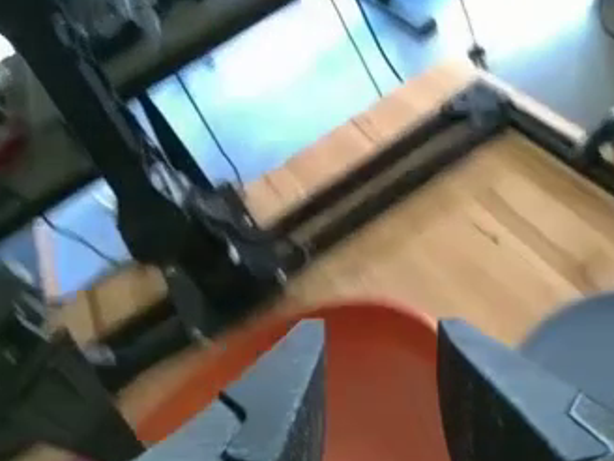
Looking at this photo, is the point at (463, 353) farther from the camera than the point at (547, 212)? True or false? false
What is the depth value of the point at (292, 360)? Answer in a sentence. The depth is 8.3 cm.
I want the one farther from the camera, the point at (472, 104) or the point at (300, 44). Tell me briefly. The point at (300, 44).
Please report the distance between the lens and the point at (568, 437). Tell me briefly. Somewhere near 6.2 cm.
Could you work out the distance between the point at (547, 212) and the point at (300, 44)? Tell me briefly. Roughly 238.3 cm.
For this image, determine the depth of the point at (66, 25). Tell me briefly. Maybe 48.4 cm.
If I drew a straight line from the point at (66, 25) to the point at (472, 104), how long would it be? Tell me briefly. Straight line: 44.5 cm.
